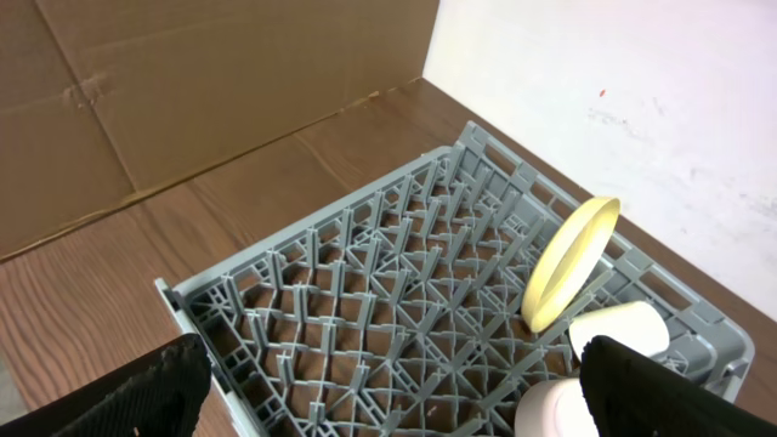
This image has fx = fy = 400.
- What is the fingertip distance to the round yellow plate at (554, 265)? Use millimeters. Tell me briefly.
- 348 mm, roughly.
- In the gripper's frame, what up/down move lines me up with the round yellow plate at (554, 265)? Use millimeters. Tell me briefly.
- Move the gripper 146 mm down.
